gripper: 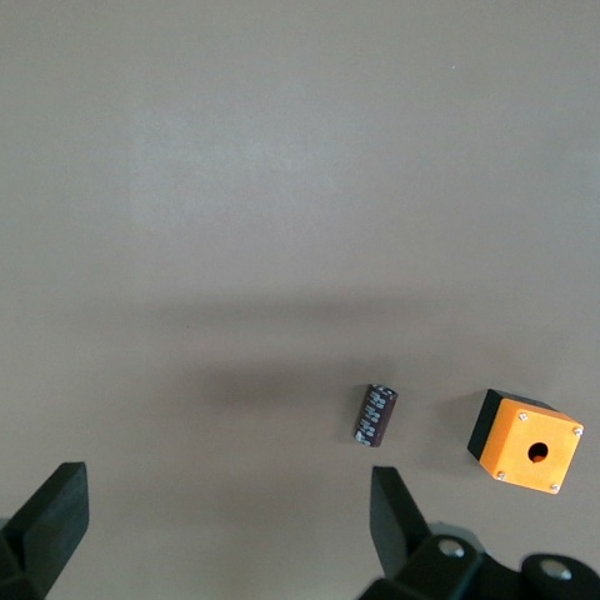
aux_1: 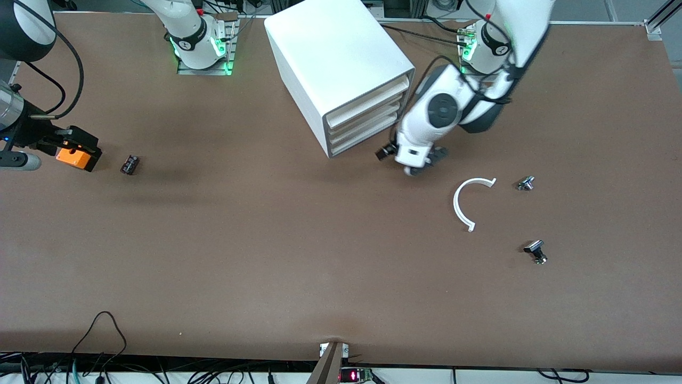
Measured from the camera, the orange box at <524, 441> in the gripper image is 19in away.
